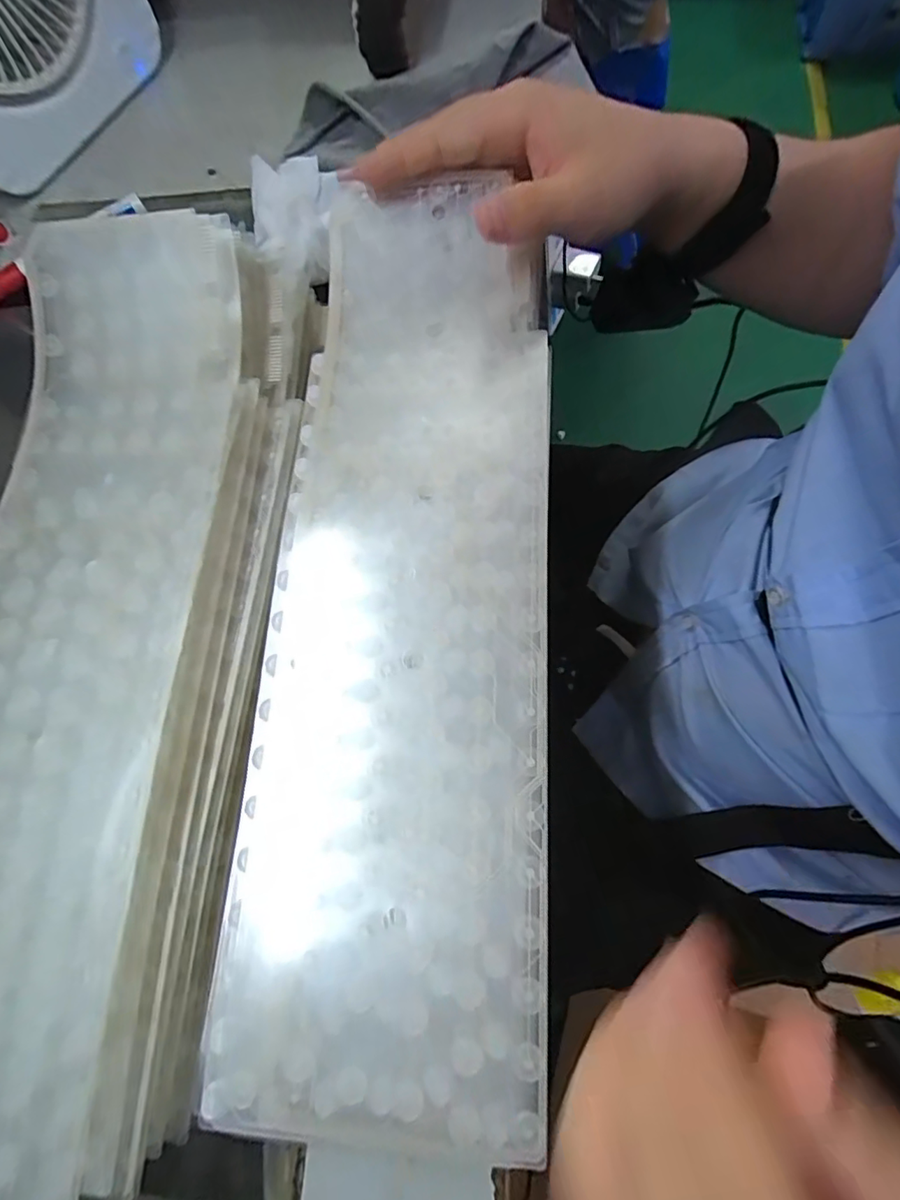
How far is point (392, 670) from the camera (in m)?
0.212
